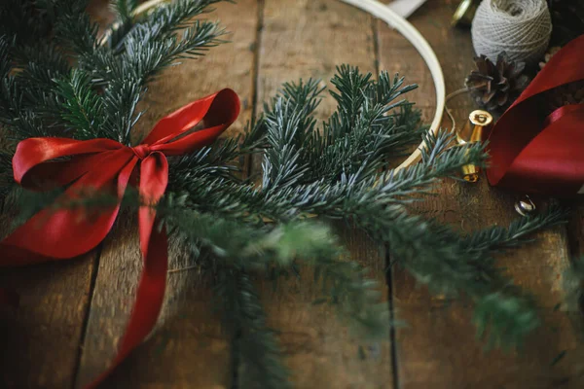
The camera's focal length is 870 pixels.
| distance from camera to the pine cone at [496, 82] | 0.686 m |
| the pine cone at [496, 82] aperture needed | 0.045 m |
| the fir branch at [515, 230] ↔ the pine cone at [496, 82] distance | 0.141 m |
